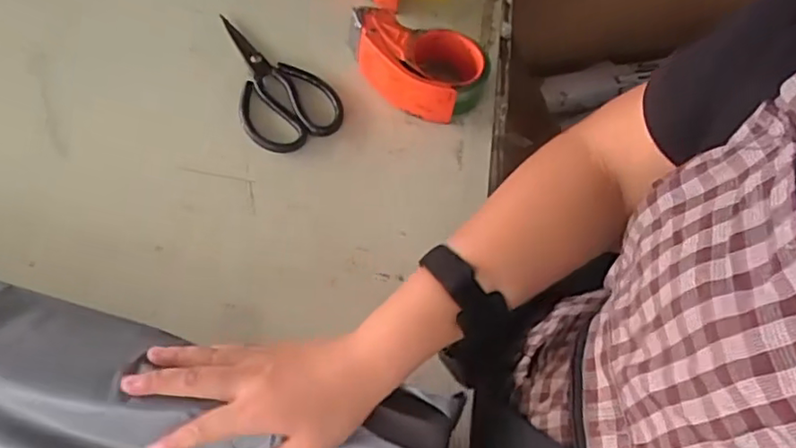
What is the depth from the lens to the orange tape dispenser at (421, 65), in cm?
67.2
